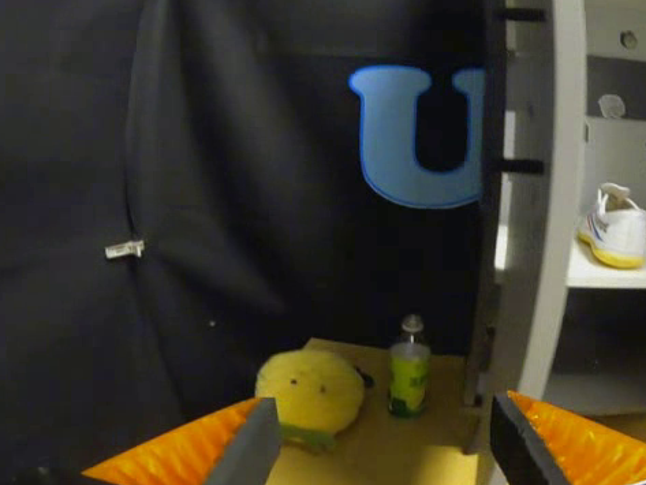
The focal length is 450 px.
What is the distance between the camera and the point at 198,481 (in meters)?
0.099

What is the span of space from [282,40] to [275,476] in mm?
877

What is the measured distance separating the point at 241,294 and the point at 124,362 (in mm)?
339

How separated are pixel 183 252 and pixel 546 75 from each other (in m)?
0.886

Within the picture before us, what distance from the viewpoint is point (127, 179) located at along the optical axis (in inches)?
34.59

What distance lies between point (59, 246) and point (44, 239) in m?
0.041

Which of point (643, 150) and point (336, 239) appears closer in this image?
point (643, 150)

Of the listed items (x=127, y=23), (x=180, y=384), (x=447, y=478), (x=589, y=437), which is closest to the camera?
(x=589, y=437)

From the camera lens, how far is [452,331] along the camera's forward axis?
85.6 centimetres

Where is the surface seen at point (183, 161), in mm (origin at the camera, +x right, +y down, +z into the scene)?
(-307, -192, 903)

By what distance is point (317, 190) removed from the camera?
86.5cm

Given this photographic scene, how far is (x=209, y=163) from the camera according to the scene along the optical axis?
0.904 m

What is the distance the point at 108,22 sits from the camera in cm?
71.2

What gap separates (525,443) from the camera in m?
0.108

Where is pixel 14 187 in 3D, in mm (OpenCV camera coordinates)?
(-545, -89, 619)

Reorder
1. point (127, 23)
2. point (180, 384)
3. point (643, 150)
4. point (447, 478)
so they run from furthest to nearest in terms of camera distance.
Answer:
point (180, 384) > point (127, 23) > point (643, 150) > point (447, 478)

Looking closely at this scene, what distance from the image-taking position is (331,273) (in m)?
0.903

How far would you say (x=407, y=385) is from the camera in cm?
64.2

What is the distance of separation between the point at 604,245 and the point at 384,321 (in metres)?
0.528

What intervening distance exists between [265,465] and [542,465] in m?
0.091

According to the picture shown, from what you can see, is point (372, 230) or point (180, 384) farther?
point (180, 384)

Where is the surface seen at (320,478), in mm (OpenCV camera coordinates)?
(-14, 360, 507)

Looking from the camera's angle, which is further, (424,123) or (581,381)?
(424,123)
